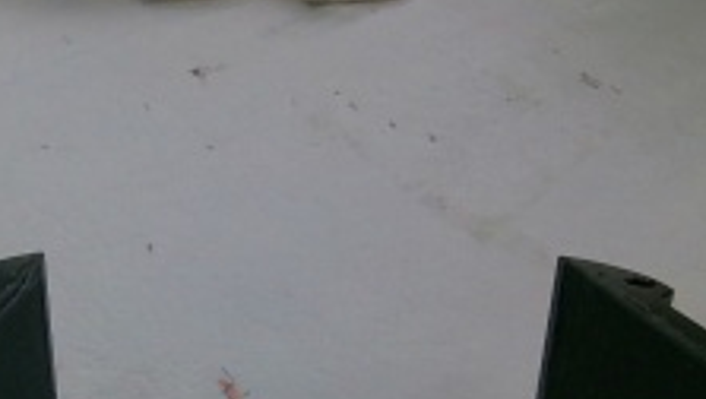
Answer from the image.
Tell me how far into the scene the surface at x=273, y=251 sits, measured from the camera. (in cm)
19.5 centimetres
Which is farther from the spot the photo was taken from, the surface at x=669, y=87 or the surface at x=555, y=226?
The surface at x=669, y=87
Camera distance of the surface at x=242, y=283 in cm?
18.4 centimetres
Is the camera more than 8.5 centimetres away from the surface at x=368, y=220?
Yep
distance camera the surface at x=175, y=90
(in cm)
24.8 centimetres
